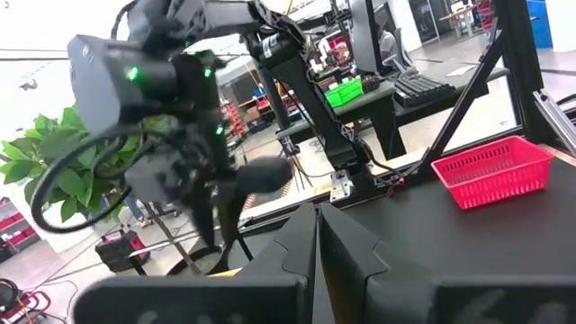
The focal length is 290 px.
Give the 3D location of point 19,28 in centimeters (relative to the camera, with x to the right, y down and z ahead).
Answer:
(-247.2, -124.2, 263.9)

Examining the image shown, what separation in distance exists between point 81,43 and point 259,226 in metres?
0.600

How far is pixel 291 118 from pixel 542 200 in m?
0.845

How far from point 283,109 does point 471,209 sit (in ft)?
2.452

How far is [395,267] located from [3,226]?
5.605 metres

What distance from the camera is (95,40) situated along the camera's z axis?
221 mm

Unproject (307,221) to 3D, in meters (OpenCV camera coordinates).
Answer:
(0.005, 0.017, 0.087)

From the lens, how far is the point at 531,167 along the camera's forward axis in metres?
0.434

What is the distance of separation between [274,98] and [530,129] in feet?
2.476

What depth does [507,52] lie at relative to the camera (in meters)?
0.526

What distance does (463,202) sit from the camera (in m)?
0.476

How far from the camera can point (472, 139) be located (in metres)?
0.648

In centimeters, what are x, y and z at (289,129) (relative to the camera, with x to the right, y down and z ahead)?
(-0.4, -13.6, 112.4)

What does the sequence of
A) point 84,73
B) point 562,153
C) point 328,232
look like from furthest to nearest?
point 562,153, point 84,73, point 328,232

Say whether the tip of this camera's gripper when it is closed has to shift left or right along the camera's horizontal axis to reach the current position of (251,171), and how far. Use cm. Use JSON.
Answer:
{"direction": "left", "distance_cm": 4.9}

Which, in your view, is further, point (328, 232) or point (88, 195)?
point (88, 195)

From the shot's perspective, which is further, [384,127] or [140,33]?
[384,127]

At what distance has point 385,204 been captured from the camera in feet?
1.963

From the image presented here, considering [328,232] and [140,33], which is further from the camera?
[140,33]

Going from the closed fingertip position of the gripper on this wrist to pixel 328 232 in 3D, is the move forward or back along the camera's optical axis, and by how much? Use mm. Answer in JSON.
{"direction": "back", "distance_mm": 24}

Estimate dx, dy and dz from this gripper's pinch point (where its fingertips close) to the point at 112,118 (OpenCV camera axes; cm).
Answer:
(-15.3, -5.6, 12.4)

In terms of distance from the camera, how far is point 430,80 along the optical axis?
1012 mm

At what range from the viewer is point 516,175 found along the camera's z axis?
444mm

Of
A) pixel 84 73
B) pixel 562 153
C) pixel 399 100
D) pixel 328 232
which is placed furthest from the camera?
pixel 399 100

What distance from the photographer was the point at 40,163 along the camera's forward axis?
349mm

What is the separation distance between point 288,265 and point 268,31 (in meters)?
0.488

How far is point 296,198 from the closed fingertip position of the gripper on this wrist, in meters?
0.699
